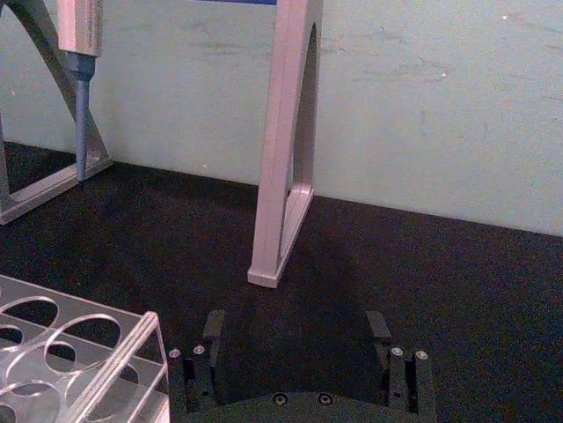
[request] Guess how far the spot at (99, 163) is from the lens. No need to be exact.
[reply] The camera is 45 centimeters from the spot at (99, 163).
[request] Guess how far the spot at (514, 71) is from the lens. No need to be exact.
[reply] The camera is 32 centimeters from the spot at (514, 71).
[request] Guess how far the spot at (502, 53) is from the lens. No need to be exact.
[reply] The camera is 32 centimeters from the spot at (502, 53).
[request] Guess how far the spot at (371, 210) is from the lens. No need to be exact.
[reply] The camera is 40 centimeters from the spot at (371, 210).
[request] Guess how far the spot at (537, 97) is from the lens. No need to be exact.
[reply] The camera is 33 centimeters from the spot at (537, 97).
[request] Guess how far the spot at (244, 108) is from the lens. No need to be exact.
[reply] The camera is 41 centimeters from the spot at (244, 108).
